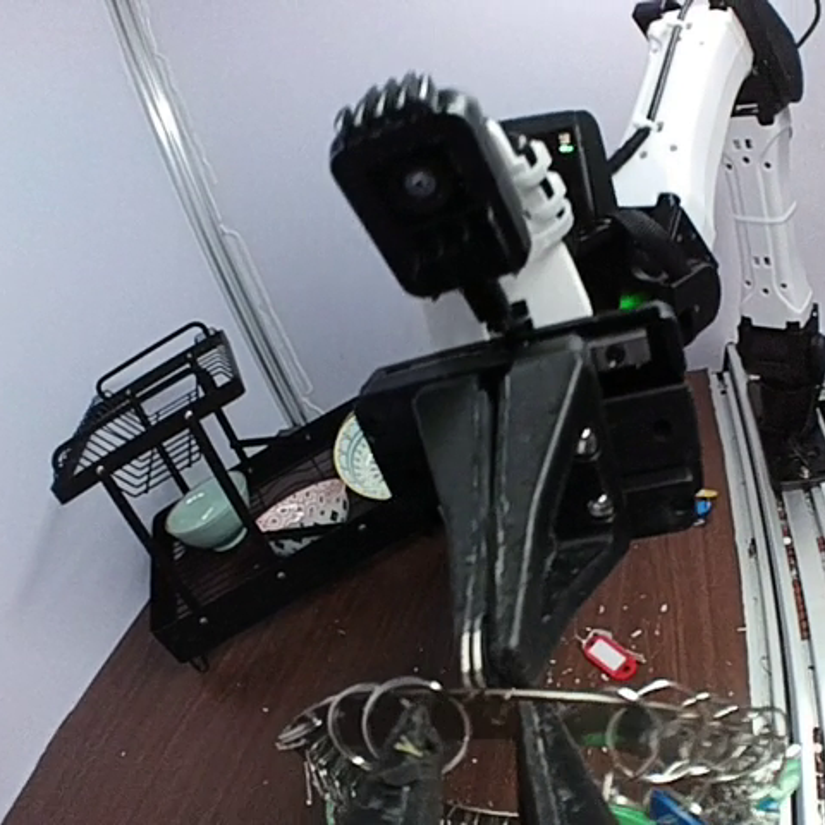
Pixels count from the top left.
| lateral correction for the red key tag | Right. |
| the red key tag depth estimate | 16.7 inches. |
